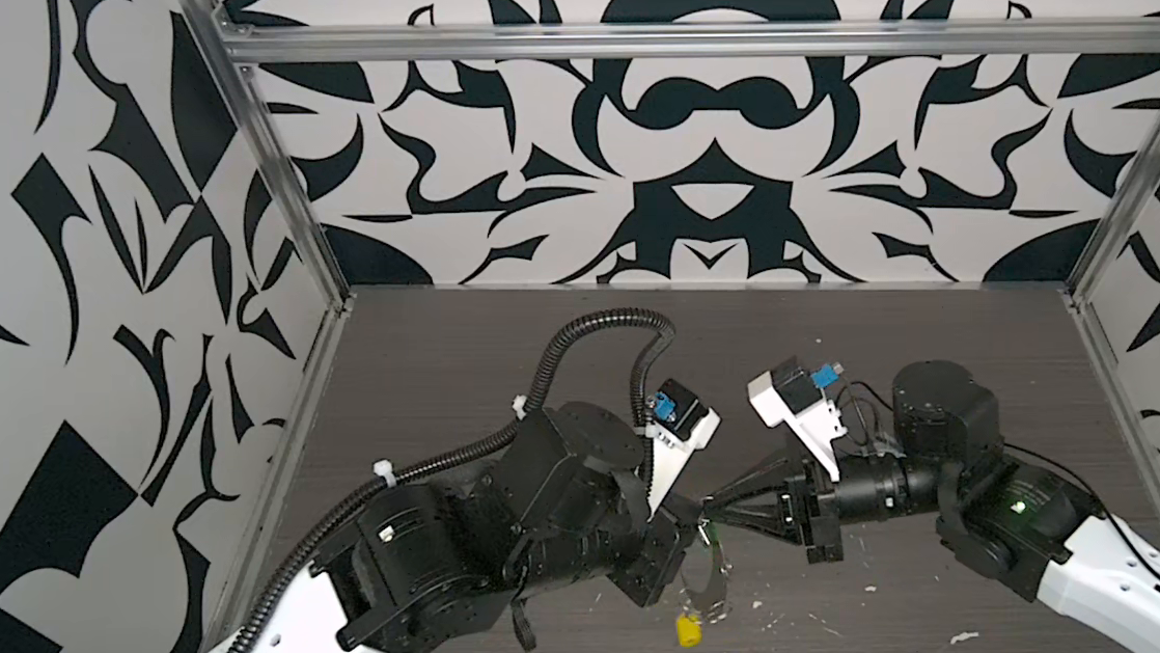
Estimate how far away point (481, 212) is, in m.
1.167
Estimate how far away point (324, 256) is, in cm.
119.3
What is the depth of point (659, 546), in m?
0.530
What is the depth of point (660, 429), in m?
0.522
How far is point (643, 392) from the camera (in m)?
0.512
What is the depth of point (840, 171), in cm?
112.6
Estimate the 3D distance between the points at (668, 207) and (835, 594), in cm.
59.0
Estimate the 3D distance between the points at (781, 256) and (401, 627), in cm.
95.1
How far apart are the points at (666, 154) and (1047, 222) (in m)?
0.589
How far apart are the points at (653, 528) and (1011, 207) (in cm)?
88.5
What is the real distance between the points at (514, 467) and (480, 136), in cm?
76.1
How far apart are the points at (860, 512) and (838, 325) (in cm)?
69.6
